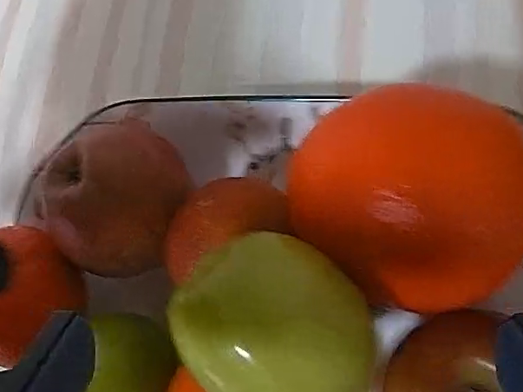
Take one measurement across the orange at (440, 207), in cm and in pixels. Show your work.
Real span ≈ 7.4 cm
Edges: (331, 112), (513, 271)
Span in the image = √((513 - 331)² + (271 - 112)²) = 242 px
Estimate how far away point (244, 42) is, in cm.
26.6
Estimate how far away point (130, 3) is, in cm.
29.6
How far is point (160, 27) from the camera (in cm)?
28.4
